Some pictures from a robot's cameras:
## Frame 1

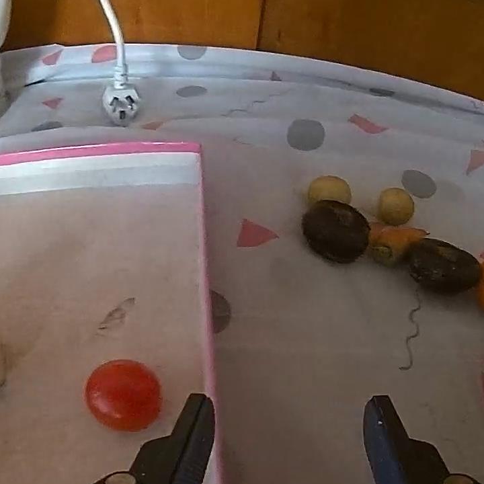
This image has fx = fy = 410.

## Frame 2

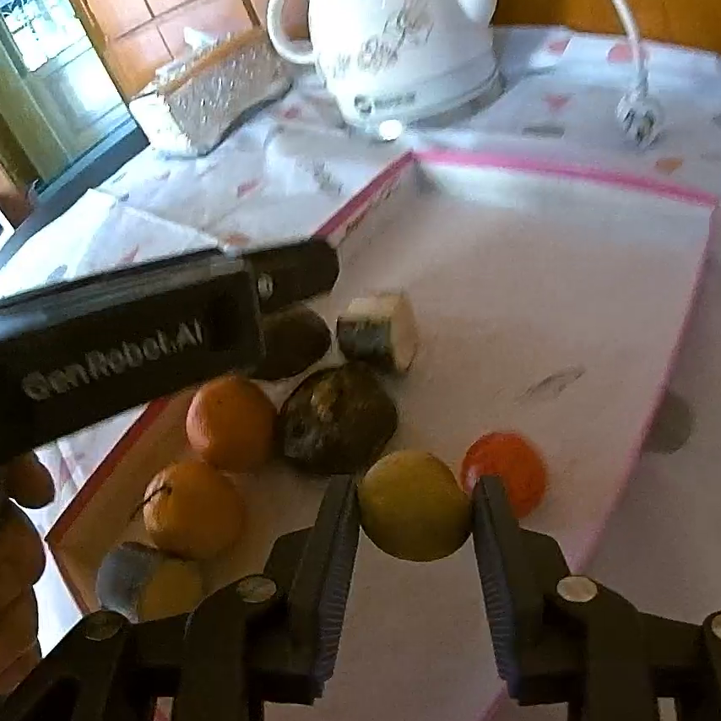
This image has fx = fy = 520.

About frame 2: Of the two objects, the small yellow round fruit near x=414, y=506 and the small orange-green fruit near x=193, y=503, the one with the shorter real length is the small yellow round fruit.
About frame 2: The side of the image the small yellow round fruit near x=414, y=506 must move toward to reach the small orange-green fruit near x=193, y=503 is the left.
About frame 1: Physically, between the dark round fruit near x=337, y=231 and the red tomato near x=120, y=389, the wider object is the dark round fruit.
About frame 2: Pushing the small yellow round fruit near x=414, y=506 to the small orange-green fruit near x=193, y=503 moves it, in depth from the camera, farther
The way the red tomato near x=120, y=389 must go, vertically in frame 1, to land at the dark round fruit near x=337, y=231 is up.
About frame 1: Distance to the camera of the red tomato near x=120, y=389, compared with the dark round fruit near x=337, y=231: closer.
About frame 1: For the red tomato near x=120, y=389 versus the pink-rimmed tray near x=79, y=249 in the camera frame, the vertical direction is down.
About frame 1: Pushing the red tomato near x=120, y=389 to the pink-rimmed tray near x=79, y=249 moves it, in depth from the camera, farther
